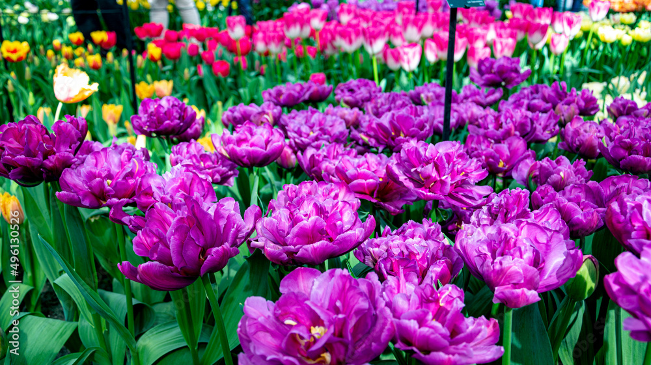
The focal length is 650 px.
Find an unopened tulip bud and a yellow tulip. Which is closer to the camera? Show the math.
Unopened tulip bud: at (584, 280), depth ≈ 51.0 cm
Yellow tulip: at (72, 84), depth ≈ 83.9 cm
Depths: 51.0 < 83.9
Closer to the camera: unopened tulip bud
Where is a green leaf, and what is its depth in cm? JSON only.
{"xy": [94, 298], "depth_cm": 57.2}
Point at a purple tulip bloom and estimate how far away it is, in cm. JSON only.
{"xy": [188, 242], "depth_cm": 48.7}
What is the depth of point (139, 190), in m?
0.607
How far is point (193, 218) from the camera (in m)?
0.501
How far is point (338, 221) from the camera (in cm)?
51.7
